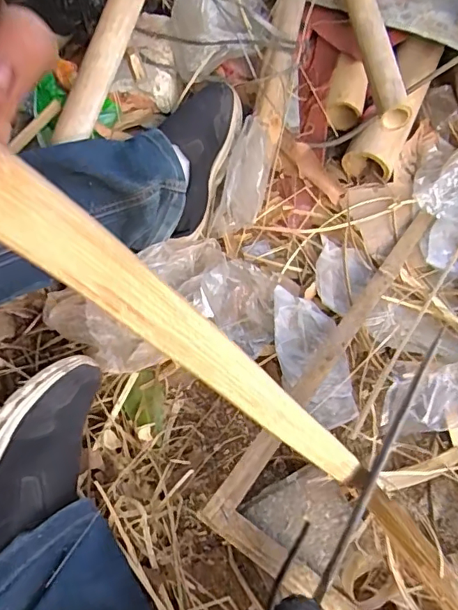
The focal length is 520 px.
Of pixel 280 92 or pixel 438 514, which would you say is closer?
pixel 438 514

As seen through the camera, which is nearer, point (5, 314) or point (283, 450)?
point (283, 450)

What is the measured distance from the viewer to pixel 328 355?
54.4 centimetres

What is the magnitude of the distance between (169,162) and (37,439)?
352 mm

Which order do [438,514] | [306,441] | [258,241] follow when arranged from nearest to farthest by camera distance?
[306,441]
[438,514]
[258,241]

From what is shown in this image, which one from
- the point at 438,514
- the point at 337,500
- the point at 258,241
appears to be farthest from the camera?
the point at 258,241

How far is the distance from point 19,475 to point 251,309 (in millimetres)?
311

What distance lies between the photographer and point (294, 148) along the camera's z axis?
0.741 meters

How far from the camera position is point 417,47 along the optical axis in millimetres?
824

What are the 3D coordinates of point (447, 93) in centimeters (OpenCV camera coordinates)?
(36.1, -35.0, 84.8)

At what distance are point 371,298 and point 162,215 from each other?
0.274 meters

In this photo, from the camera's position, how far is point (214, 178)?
2.380 ft

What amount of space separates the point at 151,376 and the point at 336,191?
0.380m

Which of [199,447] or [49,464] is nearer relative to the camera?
[49,464]

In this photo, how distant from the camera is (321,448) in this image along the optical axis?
36.1 cm

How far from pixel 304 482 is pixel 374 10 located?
2.047 feet

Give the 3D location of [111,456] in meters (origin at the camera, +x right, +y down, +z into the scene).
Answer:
(-0.128, 0.165, 0.563)

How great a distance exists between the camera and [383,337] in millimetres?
613

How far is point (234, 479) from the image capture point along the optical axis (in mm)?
447

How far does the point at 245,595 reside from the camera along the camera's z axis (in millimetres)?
481

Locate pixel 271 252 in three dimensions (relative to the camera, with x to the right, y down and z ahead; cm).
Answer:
(5.8, -7.2, 69.9)

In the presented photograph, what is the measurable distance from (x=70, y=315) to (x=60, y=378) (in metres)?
0.104

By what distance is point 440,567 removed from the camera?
33.5cm
